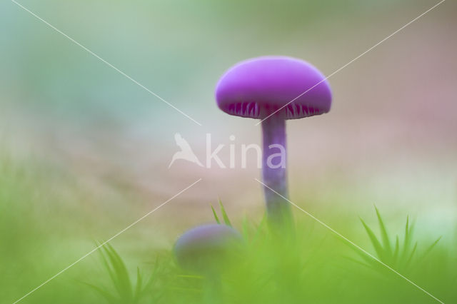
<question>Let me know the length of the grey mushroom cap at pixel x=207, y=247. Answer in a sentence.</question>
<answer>I'd say 1.4 cm.</answer>
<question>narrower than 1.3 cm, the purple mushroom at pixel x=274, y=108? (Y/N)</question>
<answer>N.</answer>
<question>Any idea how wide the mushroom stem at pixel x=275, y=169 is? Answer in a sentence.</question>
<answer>I'd estimate 0.6 cm.</answer>
